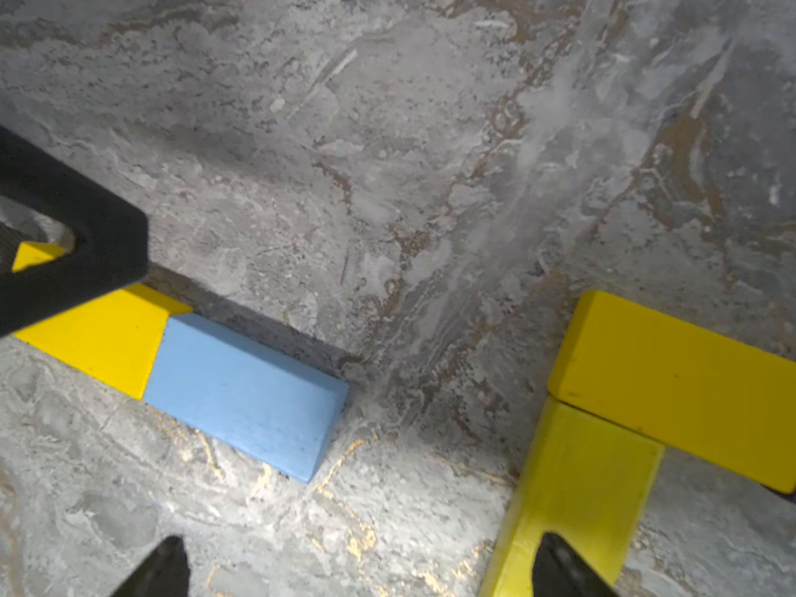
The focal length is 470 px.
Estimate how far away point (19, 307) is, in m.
0.083
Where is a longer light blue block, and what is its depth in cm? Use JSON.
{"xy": [234, 388], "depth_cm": 14.6}
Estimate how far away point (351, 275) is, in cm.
15.5
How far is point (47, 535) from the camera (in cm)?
17.6
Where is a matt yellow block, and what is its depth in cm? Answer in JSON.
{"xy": [715, 397], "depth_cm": 12.2}
